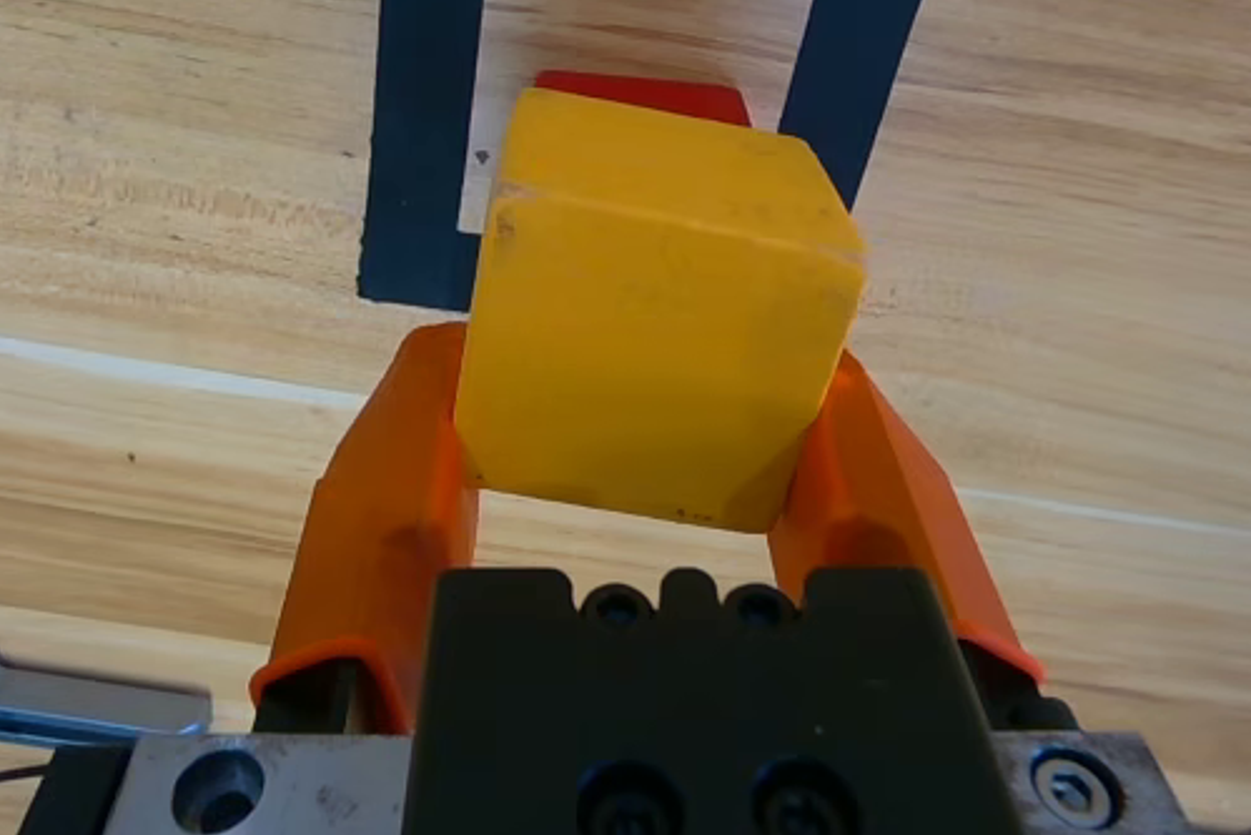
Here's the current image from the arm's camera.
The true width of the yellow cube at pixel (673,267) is 42 millimeters.
